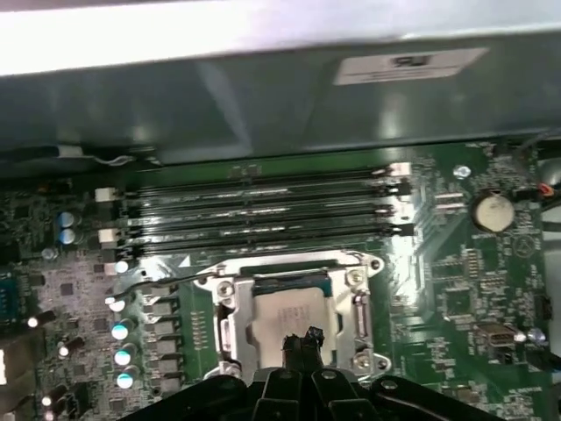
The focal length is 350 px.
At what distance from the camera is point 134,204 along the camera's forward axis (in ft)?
0.611

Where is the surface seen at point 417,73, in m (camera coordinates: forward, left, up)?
(0.085, -0.034, 0.035)

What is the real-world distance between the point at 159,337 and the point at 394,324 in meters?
0.131

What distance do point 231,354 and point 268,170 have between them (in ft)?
0.327

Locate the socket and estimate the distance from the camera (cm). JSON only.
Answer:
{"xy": [229, 326], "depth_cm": 18.1}

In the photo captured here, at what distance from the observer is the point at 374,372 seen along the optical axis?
0.192m

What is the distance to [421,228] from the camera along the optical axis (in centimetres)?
19.3

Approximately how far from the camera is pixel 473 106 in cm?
12.6

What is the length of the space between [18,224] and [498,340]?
0.878ft

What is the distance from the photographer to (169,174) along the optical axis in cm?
18.9

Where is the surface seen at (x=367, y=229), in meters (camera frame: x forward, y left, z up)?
(0.190, -0.048, -0.008)

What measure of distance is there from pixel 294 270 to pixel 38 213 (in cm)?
14.5

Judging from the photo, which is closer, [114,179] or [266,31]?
[266,31]

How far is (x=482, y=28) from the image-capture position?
0.066 meters

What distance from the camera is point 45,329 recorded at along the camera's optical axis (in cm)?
19.1

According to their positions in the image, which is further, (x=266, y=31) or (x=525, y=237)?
(x=525, y=237)

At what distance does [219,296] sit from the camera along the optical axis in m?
0.188

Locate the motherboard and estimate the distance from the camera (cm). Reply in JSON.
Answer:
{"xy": [456, 298], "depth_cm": 19.4}

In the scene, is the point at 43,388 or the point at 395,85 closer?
the point at 395,85
